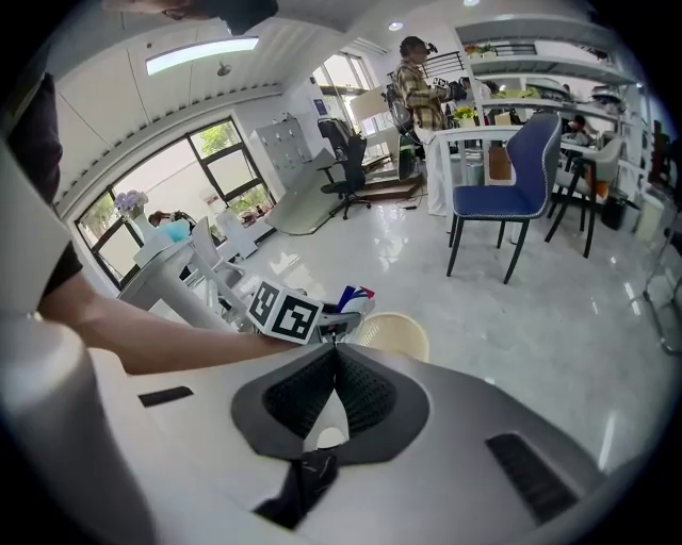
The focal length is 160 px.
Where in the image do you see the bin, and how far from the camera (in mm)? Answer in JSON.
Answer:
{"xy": [396, 332], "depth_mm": 551}

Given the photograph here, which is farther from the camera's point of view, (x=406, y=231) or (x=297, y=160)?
(x=297, y=160)

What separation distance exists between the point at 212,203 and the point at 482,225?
336.3cm

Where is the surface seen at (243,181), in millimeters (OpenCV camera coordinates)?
(-1910, -1762, 2794)

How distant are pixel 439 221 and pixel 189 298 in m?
1.75

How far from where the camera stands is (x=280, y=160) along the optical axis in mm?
2485

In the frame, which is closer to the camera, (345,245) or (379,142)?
(345,245)

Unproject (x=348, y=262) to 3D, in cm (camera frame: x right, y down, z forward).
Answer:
(9.5, -5.0, 137.5)

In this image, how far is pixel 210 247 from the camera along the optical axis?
1014 mm

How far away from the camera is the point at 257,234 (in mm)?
2958

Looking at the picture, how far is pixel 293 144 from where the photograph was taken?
8.322ft

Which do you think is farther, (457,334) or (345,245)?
(345,245)

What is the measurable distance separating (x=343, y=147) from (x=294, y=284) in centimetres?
351.4

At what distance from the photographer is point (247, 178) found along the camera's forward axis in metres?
2.84

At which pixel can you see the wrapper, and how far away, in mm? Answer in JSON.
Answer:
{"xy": [355, 298], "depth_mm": 316}

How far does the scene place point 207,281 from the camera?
27.26 inches

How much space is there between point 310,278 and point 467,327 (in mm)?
1180

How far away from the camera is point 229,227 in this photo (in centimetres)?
232.7

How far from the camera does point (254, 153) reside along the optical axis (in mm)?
2523
